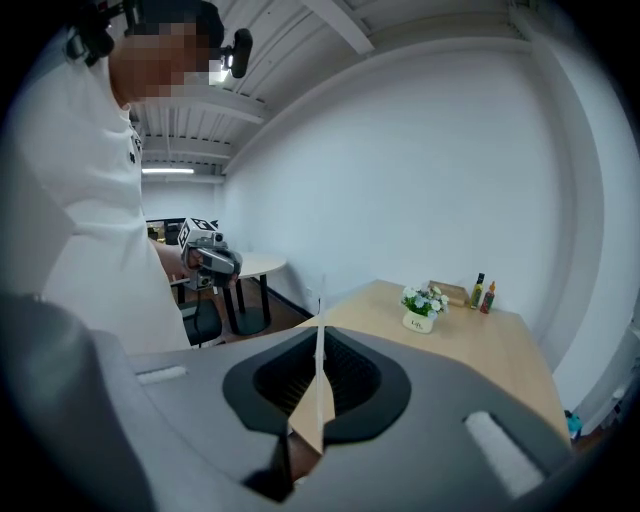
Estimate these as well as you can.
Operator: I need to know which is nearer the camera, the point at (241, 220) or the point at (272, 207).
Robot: When the point at (241, 220) and the point at (272, 207) are compared by distance to the camera, the closer is the point at (272, 207).
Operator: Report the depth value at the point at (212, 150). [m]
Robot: Measured from the camera, the point at (212, 150) is 2.92 m away.
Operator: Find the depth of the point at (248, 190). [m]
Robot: In this image, the depth of the point at (248, 190) is roughly 2.70 m.
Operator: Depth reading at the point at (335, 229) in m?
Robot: The camera is separated from the point at (335, 229) by 1.38 m.
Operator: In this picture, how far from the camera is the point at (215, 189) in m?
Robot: The point at (215, 189) sits 4.42 m from the camera.
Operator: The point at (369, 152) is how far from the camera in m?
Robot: In camera coordinates, the point at (369, 152) has a depth of 1.02 m.
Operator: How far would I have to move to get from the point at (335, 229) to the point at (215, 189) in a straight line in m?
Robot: From the point at (335, 229) to the point at (215, 189) it is 5.28 m.
